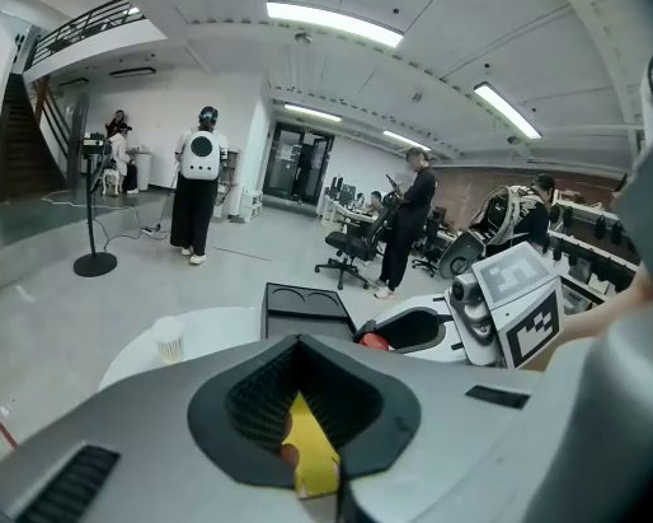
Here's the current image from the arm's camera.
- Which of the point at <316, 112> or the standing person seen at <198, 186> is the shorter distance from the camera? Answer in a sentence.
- In this photo, of the point at <316, 112> and the standing person seen at <198, 186>, the one closer to the camera is the standing person seen at <198, 186>.
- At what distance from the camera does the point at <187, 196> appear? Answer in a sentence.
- The estimated depth of the point at <187, 196> from the camera is 5.0 feet.
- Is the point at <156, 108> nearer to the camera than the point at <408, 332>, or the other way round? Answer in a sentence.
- Measured from the camera, the closer of the point at <408, 332> and the point at <156, 108> is the point at <408, 332>.
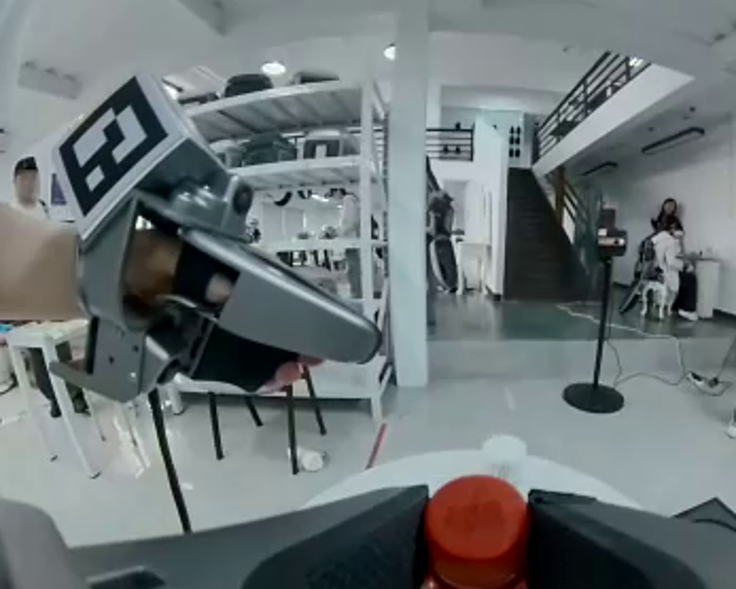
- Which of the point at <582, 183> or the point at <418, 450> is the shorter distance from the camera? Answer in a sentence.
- In this photo, of the point at <582, 183> and the point at <418, 450>, the one closer to the camera is the point at <418, 450>.
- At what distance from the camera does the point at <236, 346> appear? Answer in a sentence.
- The estimated depth of the point at <236, 346> from the camera is 0.6 feet.
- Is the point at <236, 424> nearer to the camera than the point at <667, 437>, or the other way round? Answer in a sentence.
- Measured from the camera, the closer of the point at <667, 437> and the point at <236, 424> is the point at <667, 437>.
